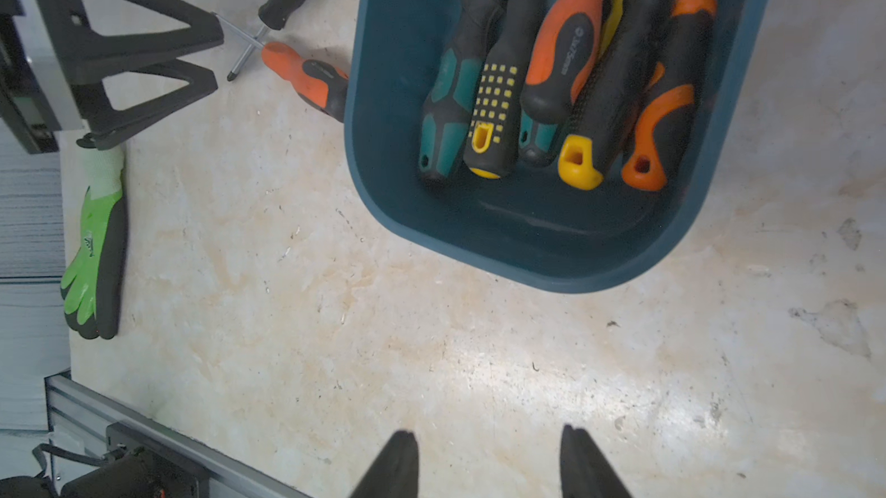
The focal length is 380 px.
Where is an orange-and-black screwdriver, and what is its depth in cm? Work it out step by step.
Pixel: (664, 124)
Edges: (668, 20), (711, 34)
Apparent size = √((711 - 668)² + (34 - 20)²) = 45 px
Real size ≈ 1.9 cm
Depth = focal length · real size / apparent size = 380 · 1.9 / 45 = 16.0 cm
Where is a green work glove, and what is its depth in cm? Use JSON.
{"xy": [91, 280], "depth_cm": 43.5}
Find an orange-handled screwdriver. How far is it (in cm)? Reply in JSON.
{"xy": [570, 33], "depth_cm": 15.1}
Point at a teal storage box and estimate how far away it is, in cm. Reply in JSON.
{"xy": [551, 236], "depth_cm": 19.9}
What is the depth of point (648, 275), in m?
0.191
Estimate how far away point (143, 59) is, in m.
0.205
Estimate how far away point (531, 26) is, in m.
0.194
